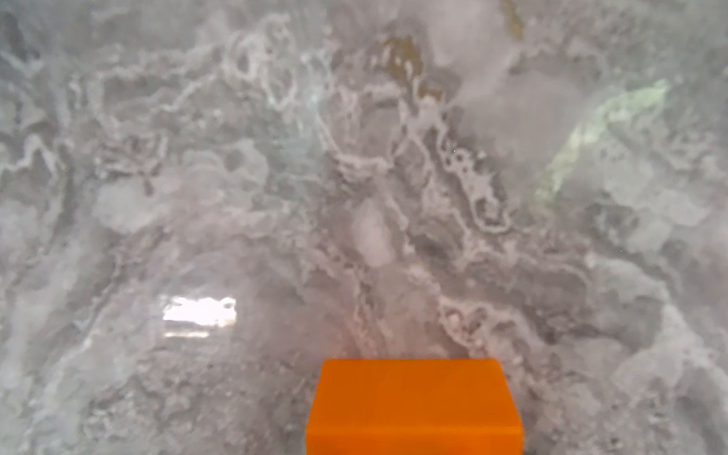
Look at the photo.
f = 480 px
(1) Estimate the real-world distance between pixel (50, 236) and pixel (140, 99).
Solution: 2.7 cm.
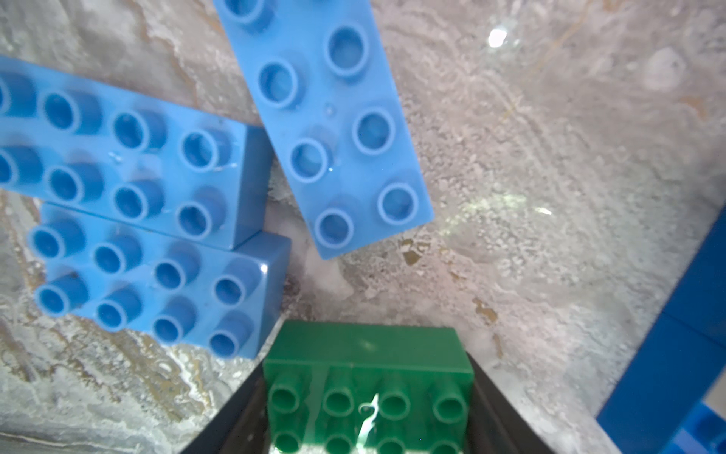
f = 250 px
(2) Estimate the real-world distance between pixel (587, 182) and pixel (114, 226).
Solution: 13.8 cm.
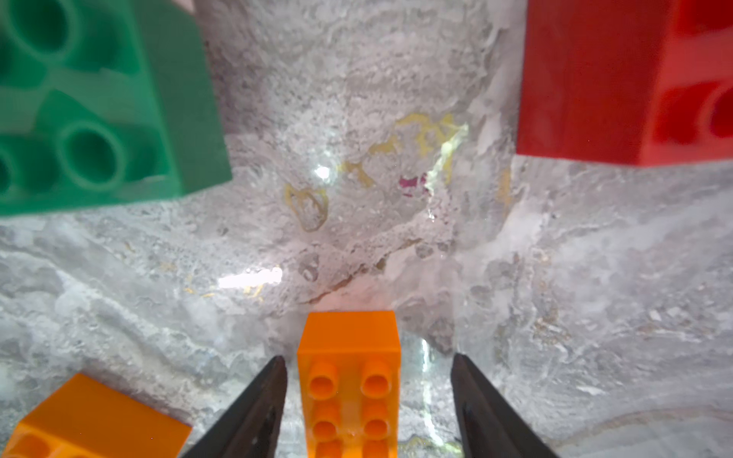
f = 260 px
(3) Estimate the real-world distance between pixel (495, 364) and the orange brick at pixel (348, 336).
Solution: 6.5 cm.
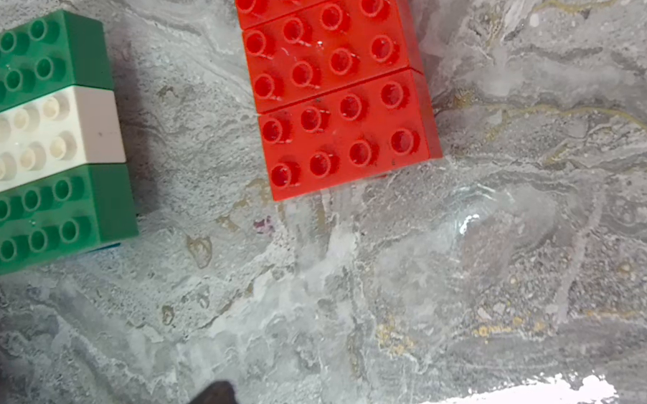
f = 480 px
(4) Estimate the real-world distance between the green-and-white block at pixel (41, 142) and pixel (521, 32).
Solution: 20.8 cm.
